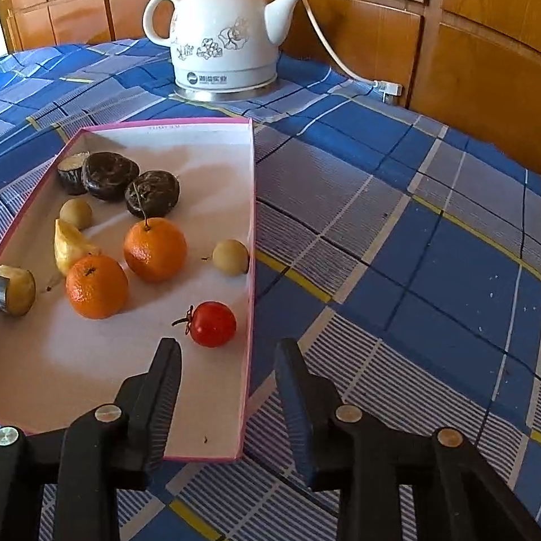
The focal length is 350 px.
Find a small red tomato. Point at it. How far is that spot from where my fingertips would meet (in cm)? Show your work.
Where the fingertips would meet: pixel (230, 350), depth ≈ 12.9 cm
Small red tomato: pixel (211, 325), depth ≈ 18.4 cm
Ahead = object depth - fingertip depth = 18.4 - 12.9 = 5.5 cm
Right of the fingertips ≈ -1.0 cm
Down from the fingertips ≈ 0.1 cm
Straight-line distance = √(ahead² + right² + down²) = √(5.5² + (-1.0)² + 0.1²) = 5.6 cm
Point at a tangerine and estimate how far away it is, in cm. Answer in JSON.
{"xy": [95, 280], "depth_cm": 19.1}
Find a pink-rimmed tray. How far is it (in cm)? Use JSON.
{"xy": [32, 371], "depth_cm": 18.5}
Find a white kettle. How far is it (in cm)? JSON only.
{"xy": [227, 36], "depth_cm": 36.2}
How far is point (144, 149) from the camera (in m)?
0.35
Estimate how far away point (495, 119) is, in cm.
35.9
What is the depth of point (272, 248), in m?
0.25
